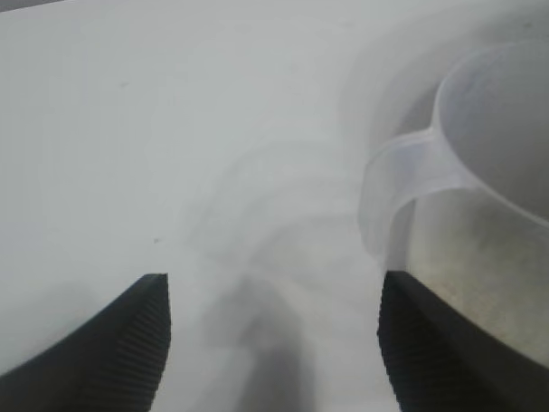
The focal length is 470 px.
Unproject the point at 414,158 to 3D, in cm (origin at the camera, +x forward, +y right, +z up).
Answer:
(22.3, 6.7, 2.3)

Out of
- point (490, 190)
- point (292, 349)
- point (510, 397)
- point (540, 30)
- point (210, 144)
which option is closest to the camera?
point (510, 397)

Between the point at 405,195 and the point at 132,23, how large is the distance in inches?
8.76

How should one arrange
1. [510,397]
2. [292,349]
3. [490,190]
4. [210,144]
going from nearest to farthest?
[510,397] → [292,349] → [490,190] → [210,144]

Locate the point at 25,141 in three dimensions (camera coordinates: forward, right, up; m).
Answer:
(0.252, -0.133, 0.034)

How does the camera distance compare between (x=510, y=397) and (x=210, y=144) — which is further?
(x=210, y=144)

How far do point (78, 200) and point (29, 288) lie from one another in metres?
0.047

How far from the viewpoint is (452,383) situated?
0.264ft

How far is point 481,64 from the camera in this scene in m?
0.260

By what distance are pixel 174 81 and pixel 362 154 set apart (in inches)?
4.79

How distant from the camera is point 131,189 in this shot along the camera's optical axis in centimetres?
22.5

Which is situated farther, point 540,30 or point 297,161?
point 540,30

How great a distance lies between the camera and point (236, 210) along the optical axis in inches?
8.36

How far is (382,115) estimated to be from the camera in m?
0.243

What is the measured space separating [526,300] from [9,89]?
293 mm

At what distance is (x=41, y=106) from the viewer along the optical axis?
269mm

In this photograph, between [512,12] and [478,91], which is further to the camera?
[512,12]

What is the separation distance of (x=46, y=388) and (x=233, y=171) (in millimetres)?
163

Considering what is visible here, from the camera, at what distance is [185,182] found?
8.87 inches

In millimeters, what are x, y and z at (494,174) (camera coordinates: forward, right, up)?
(213, 100, 15)

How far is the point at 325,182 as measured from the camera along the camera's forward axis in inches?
8.60

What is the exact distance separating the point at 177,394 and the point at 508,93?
0.706 ft

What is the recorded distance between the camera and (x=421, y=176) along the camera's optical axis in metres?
0.215
